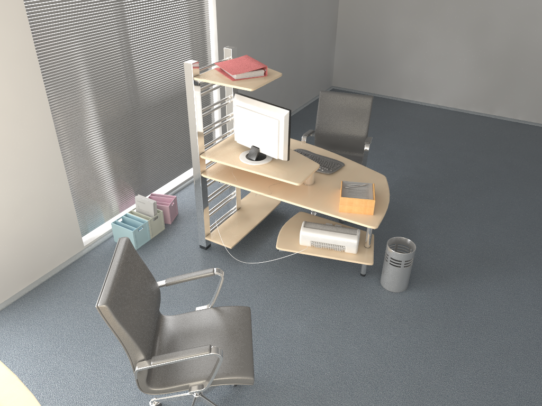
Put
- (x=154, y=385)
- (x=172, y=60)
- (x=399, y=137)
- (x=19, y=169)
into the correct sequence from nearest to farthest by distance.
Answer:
(x=154, y=385) < (x=19, y=169) < (x=172, y=60) < (x=399, y=137)

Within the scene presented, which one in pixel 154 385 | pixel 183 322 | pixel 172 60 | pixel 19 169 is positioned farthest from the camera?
pixel 172 60

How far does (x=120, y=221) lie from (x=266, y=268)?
4.73 feet

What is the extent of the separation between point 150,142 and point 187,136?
0.55 metres

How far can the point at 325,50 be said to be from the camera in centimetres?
705

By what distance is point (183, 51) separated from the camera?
4.40 metres

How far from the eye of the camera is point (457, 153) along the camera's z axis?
5632 mm

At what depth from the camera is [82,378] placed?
2859 millimetres

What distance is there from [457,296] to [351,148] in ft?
5.29

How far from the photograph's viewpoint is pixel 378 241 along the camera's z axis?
4091mm

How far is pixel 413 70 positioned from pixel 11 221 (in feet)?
18.8

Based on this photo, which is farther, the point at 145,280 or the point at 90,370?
the point at 90,370

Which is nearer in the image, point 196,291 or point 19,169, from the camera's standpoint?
point 19,169

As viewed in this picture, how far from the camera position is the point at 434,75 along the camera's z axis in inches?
268

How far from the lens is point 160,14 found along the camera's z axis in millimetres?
4023

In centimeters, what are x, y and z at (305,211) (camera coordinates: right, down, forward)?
(33, 8, 448)

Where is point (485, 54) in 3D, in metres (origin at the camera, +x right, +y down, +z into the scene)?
(2.89, -2.01, 6.34)

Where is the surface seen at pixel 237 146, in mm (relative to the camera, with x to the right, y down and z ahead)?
(-255, -434, 3617)

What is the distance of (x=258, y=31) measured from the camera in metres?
5.30

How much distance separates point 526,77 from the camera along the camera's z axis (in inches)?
245

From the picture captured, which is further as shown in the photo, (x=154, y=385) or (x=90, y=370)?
(x=90, y=370)

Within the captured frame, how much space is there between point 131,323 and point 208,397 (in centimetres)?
94

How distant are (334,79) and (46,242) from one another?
5404mm
